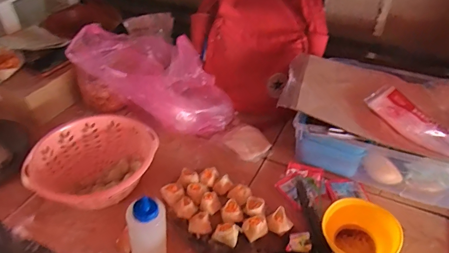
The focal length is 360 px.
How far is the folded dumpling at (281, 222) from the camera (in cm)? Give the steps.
Endpoints: (272, 213), (285, 232)
Physical size ≈ 4.4 cm
Size in the image = √((285 − 272)² + (232 − 213)²) = 23 px
Distance from the camera = focal length × physical size / size in the image = 360 × 4.4 / 23 = 68.9 cm
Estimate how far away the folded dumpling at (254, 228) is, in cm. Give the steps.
Endpoints: (242, 231), (265, 218)
Physical size ≈ 5.0 cm
Size in the image = √((265 − 242)² + (231 − 218)²) = 26 px
Distance from the camera = focal length × physical size / size in the image = 360 × 5.0 / 26 = 69.2 cm
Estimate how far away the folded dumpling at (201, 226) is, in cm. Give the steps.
Endpoints: (199, 212), (199, 238)
Physical size ≈ 4.9 cm
Size in the image = 238 − 212 = 26 px
Distance from the camera = focal length × physical size / size in the image = 360 × 4.9 / 26 = 67.8 cm
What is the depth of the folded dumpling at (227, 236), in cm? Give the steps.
Endpoints: (212, 233), (236, 243)
Physical size ≈ 4.8 cm
Size in the image = √((236 − 212)² + (243 − 233)²) = 26 px
Distance from the camera = focal length × physical size / size in the image = 360 × 4.8 / 26 = 66.5 cm
